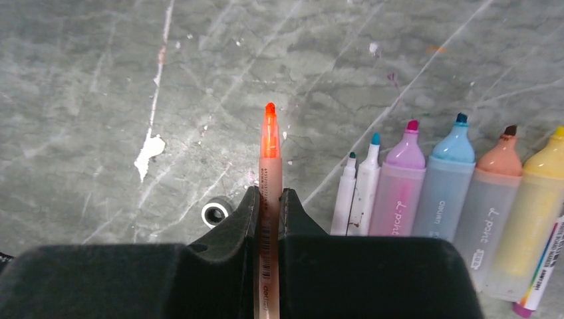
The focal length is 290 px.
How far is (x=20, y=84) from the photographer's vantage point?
18.8 cm

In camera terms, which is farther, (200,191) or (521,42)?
(200,191)

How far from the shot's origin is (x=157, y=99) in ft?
0.585

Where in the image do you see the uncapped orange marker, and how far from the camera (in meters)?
(269, 143), 0.133 meters

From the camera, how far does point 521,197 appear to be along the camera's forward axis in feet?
0.504

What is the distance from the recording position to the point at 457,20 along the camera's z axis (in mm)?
147

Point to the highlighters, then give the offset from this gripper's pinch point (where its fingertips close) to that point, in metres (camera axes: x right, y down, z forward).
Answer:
(452, 193), offset (0.096, 0.000, 0.007)

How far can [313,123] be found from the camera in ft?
0.557

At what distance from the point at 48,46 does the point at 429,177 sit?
24.3cm

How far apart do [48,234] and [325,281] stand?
266 millimetres

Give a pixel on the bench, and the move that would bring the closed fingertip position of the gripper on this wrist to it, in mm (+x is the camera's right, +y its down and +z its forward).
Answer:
(100, 80), offset (-112, -68, 31)

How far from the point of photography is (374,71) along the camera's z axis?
158 mm

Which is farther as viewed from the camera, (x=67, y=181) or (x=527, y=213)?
(x=67, y=181)

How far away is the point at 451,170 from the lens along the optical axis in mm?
154

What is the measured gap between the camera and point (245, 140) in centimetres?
17.7

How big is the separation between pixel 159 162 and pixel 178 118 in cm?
3.3

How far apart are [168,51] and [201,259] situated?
0.161 meters

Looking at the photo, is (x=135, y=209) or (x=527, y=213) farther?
(x=135, y=209)

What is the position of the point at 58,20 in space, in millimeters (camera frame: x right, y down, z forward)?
(-139, -84, 174)

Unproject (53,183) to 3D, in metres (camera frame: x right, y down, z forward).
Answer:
(-0.167, 0.018, 0.204)
